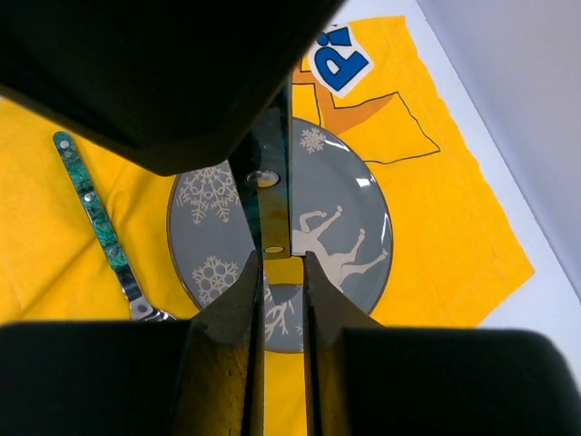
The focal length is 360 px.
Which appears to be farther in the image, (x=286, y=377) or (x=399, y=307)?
(x=399, y=307)

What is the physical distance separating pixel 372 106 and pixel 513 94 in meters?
0.222

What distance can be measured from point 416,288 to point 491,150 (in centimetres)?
25.8

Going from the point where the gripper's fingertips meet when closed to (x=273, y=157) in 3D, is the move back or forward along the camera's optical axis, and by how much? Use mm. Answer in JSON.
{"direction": "back", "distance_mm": 69}

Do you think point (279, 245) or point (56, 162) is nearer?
point (279, 245)

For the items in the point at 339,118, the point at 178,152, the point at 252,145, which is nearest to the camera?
the point at 178,152

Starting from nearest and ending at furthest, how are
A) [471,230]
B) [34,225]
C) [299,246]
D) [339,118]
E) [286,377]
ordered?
1. [34,225]
2. [286,377]
3. [299,246]
4. [339,118]
5. [471,230]

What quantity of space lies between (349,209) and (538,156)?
31.9cm

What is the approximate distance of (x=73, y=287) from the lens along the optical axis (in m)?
0.249

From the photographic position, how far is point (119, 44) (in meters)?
0.033

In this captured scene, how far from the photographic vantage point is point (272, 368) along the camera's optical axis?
291 millimetres

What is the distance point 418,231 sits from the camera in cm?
39.0

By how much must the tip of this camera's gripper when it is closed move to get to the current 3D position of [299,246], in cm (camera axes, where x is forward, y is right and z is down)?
(17.6, 0.9, 0.8)

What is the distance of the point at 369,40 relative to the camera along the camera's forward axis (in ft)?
1.441

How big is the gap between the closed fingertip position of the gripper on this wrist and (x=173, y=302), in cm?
15.9

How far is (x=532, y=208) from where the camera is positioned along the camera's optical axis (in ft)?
1.658

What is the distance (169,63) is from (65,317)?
0.267 m

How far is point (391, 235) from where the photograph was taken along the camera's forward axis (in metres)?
0.353

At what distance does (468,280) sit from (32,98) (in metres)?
0.444

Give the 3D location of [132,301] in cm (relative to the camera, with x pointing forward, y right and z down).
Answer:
(26.1, -11.7, 6.1)

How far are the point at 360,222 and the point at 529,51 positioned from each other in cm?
33.1

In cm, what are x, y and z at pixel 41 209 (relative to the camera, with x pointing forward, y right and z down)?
(25.2, -18.0, -0.6)

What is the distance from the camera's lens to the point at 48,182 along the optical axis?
0.849 feet

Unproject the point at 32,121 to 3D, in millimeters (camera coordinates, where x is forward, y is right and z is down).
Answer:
(264, -195, -72)

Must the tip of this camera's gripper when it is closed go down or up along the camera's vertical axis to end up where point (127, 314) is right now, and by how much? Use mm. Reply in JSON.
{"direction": "down", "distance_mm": 53}

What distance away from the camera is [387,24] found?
1.514 feet

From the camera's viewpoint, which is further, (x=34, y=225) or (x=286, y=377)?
(x=286, y=377)
